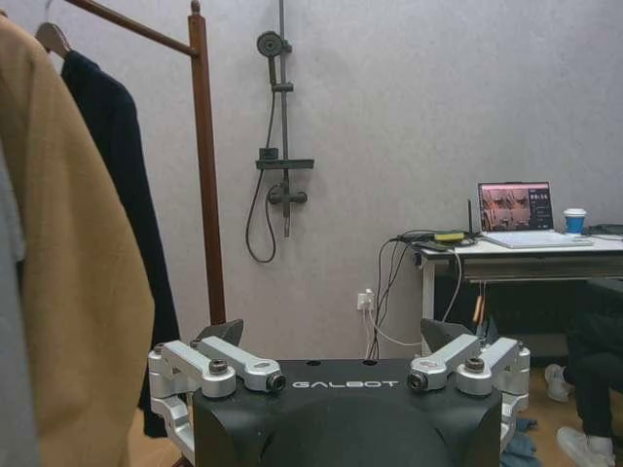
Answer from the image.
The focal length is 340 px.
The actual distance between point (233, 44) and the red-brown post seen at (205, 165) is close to 0.87m.
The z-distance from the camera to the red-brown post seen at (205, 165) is 0.94m.
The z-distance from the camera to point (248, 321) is 1.65m.
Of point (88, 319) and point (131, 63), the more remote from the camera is point (131, 63).
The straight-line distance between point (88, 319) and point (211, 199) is 0.57m.
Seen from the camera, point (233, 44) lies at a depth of 1.51m.
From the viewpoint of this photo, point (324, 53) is 1.51m away.
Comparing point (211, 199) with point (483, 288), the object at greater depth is point (483, 288).
